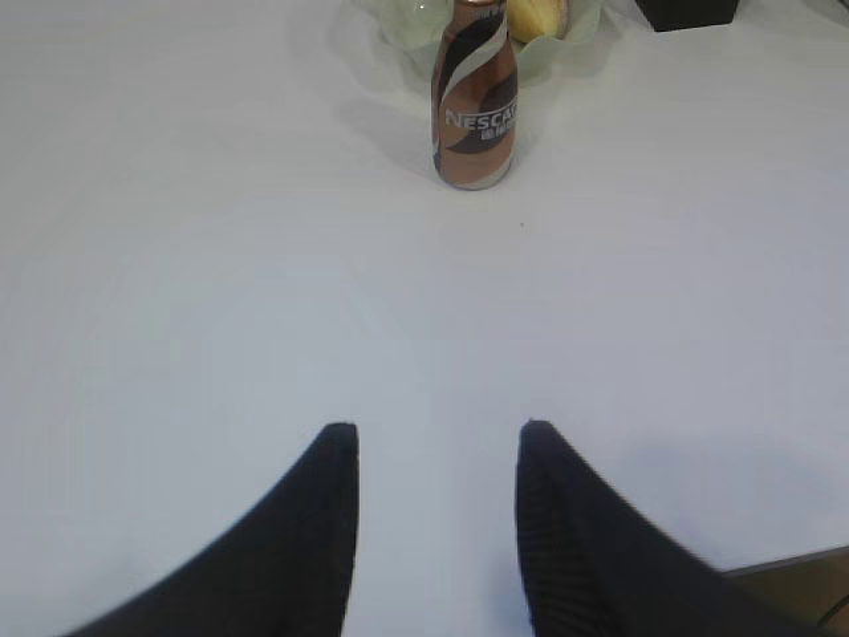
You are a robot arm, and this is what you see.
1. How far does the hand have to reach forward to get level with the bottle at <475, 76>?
~31.5 centimetres.
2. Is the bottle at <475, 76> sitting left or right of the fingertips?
Right.
